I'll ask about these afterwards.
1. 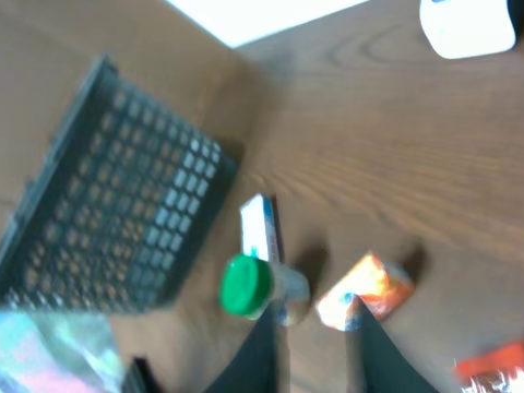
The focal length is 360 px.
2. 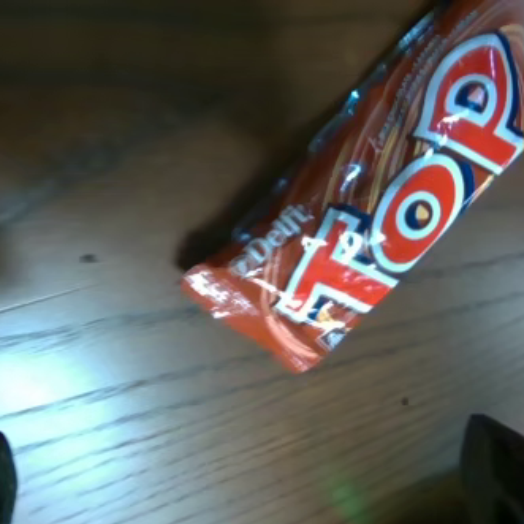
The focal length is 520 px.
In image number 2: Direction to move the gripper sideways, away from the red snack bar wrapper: left.
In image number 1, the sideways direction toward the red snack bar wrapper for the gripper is right.
